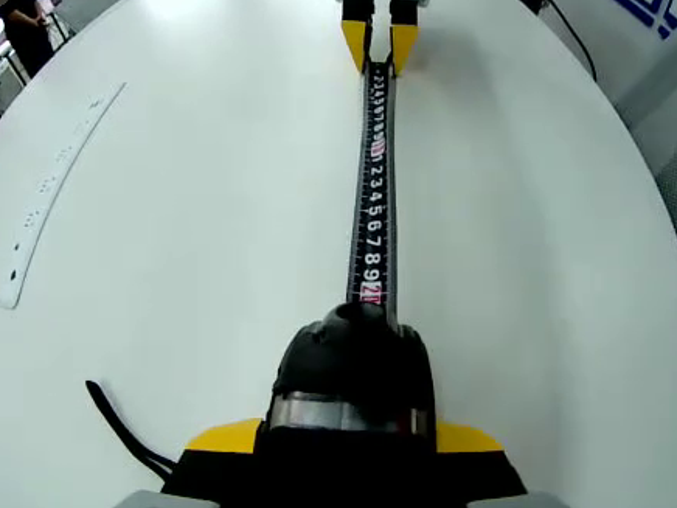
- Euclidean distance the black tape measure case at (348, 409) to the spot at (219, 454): 4.8 centimeters
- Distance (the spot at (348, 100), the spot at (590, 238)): 20.2 centimeters
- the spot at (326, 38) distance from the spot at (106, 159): 24.9 centimeters
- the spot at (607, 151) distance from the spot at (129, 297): 38.5 centimeters
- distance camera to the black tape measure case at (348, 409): 6.5 centimeters
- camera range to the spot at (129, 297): 17.3 centimeters
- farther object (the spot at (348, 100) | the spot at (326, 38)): the spot at (326, 38)
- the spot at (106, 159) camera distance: 23.9 centimeters
